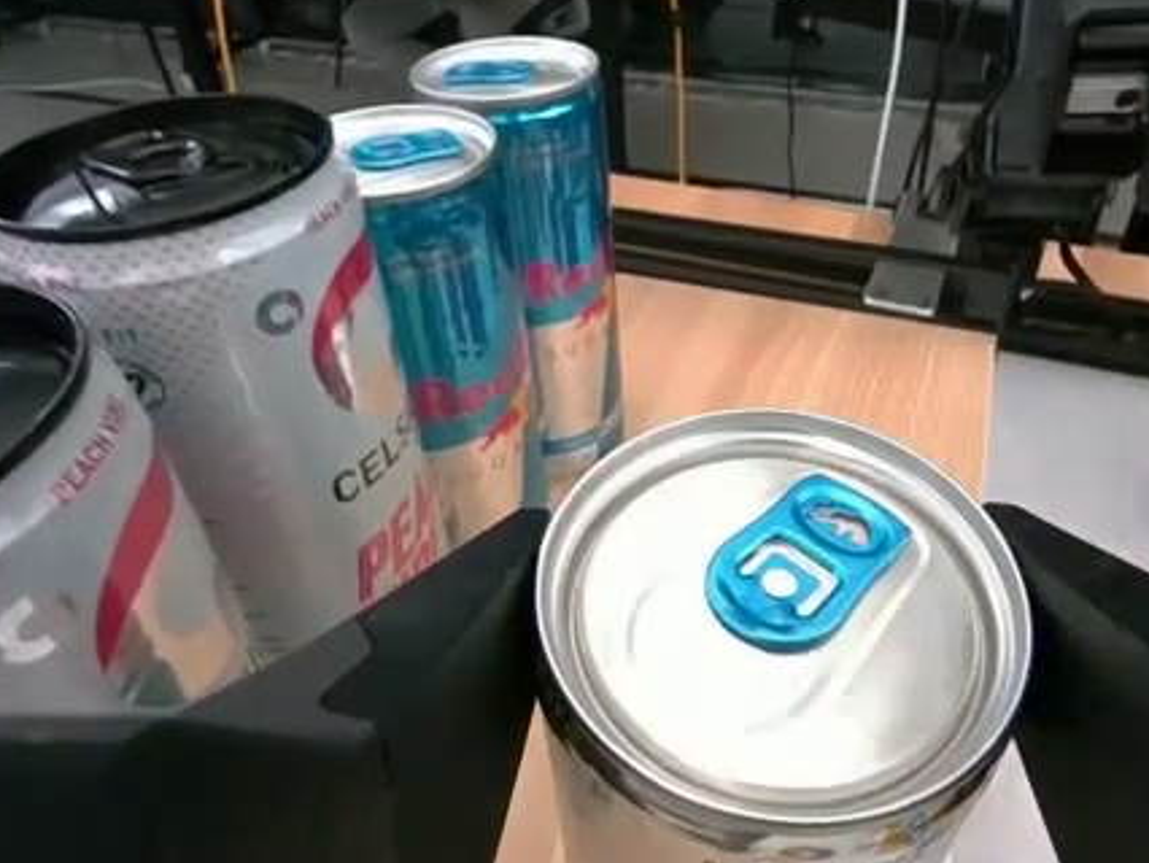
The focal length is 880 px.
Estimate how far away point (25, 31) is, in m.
3.543
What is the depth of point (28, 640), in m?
0.089
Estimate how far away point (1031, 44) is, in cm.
52.2
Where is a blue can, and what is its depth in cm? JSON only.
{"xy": [524, 76], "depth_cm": 23.0}
